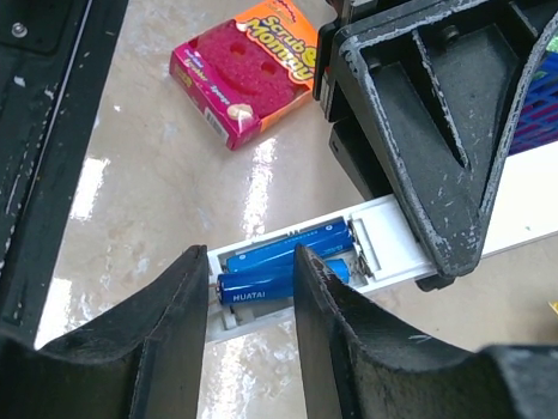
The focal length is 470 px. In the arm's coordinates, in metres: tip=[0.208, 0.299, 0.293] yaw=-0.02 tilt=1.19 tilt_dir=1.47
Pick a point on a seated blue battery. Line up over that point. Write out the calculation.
Seated blue battery: at (329, 240)
Going straight down, the gripper lands at: (245, 259)
Offset right in the picture ~ 0.027 m
Offset up in the picture ~ 0.007 m
Picture right, in the arm's axes = (cos(yaw), sin(yaw)) = (cos(-0.02), sin(-0.02)) = (1.000, -0.020)
Picture up, in the arm's axes = (-sin(yaw), cos(yaw)) = (0.020, 1.000)
Move = offset right * picture right + offset up * picture up = 0.027 * (1.000, -0.020) + 0.007 * (0.020, 1.000) = (0.027, 0.006) m
Goal = tip + move = (0.208, 0.299) + (0.027, 0.006) = (0.235, 0.305) m
Distance to move = sqrt(0.027**2 + 0.006**2) = 0.028 m
Lined up to begin with (within 0.02 m)? 0.028 >= 0.02, so no
